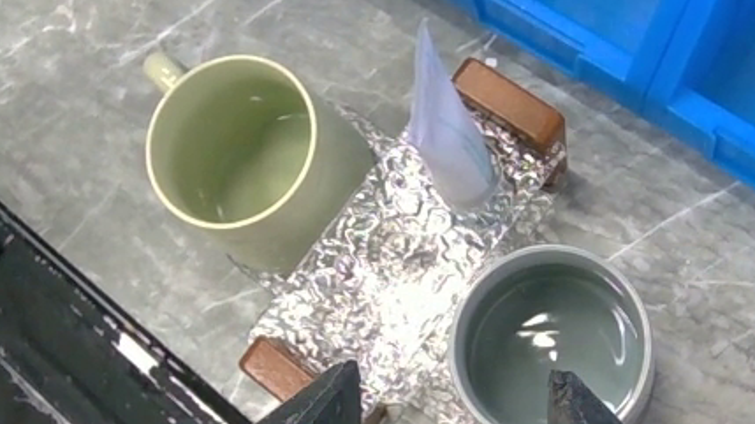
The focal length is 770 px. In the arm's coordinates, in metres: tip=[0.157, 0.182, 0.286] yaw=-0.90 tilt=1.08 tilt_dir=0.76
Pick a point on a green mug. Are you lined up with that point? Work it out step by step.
Green mug: at (259, 157)
Where the gripper would land if lowered straight down: (555, 420)
Error right in the picture ≈ -0.172 m
Error up in the picture ≈ 0.156 m
Picture right, in the arm's axes = (cos(yaw), sin(yaw)) = (cos(-0.90), sin(-0.90)) = (0.622, -0.783)
Picture up, in the arm's axes = (-sin(yaw), cos(yaw)) = (0.783, 0.622)
Move = error right × picture right + error up × picture up = -0.172 × (0.622, -0.783) + 0.156 × (0.783, 0.622) = (0.015, 0.232) m
New position = tip + move = (0.157, 0.182) + (0.015, 0.232) = (0.172, 0.414) m
Distance to move = √(0.015² + 0.232²) = 0.232 m
Lined up (within 0.02 m)? 0.232 ≥ 0.02, so no
